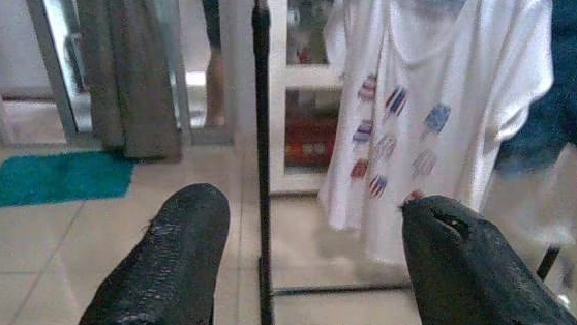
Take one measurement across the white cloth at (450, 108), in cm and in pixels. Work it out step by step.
Physical size ~ 32.1 cm
Edges: (340, 105), (527, 111)
Size in pixels = sqrt((527 - 340)**2 + (111 - 105)**2) = 187 px
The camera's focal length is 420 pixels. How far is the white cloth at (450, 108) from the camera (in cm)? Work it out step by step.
Depth = focal length * physical size / size in pixels = 420 * 32.1 / 187 = 72.1 cm
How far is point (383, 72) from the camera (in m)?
0.761
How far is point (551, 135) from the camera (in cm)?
69.2
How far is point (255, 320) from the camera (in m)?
1.026
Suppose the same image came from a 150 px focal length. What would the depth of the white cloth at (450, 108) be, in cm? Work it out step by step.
Depth = focal length * physical size / size in pixels = 150 * 32.1 / 187 = 25.7 cm
